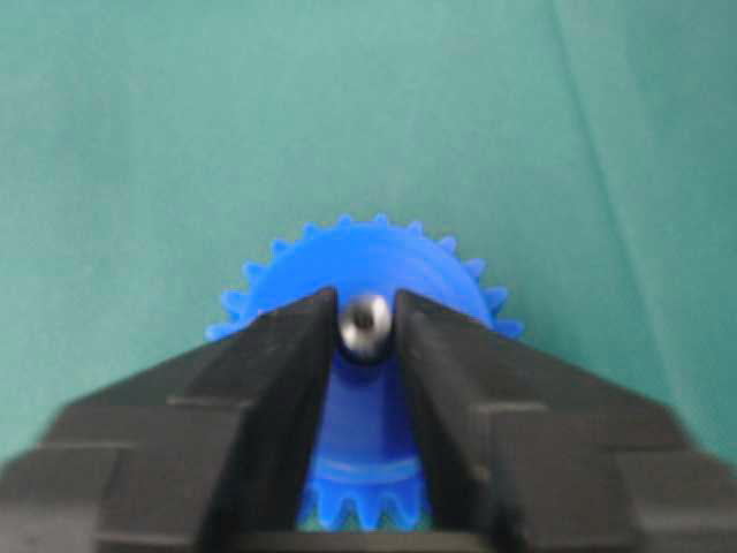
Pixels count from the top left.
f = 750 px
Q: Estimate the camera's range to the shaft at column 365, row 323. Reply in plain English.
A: Looks like 165 mm.
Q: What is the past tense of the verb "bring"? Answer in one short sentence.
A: The past tense of "bring" is "brought".
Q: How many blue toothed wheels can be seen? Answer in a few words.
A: Just one.
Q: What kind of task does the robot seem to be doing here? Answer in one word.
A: Assembly
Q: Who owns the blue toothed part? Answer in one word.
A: Unknown
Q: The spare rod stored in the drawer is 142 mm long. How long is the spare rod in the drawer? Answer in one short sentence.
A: The spare rod is 142 mm long.
